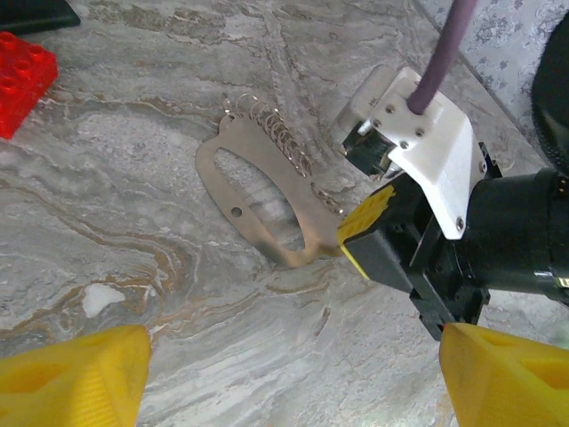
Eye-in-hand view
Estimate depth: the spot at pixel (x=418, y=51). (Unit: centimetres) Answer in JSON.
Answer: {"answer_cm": 49.1}
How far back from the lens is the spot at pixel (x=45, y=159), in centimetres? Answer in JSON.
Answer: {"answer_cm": 22.0}
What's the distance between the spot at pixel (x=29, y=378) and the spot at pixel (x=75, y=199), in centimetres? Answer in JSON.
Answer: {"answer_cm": 17.3}
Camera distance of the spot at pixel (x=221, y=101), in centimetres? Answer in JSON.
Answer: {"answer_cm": 30.1}
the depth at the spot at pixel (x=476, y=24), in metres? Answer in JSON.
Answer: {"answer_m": 0.578}
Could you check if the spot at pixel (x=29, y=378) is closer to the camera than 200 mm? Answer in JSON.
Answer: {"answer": true}
